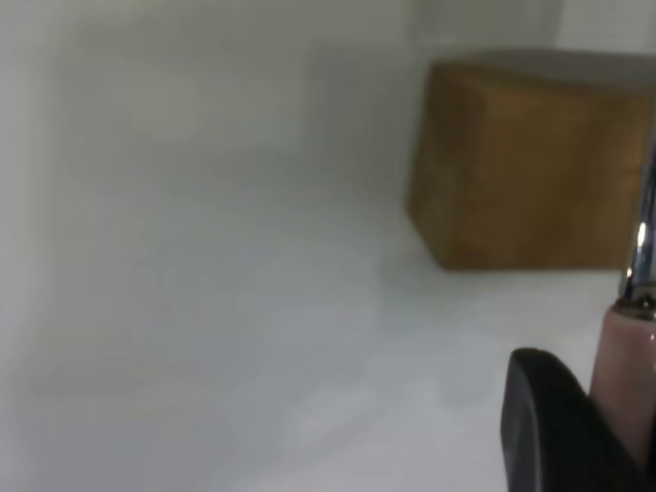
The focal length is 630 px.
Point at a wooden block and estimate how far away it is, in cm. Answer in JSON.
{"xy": [523, 165], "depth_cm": 11.4}
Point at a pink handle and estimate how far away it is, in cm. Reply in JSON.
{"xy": [627, 380], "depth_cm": 9.7}
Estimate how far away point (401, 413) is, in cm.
17.0
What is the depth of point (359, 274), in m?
0.149
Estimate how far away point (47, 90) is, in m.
0.122
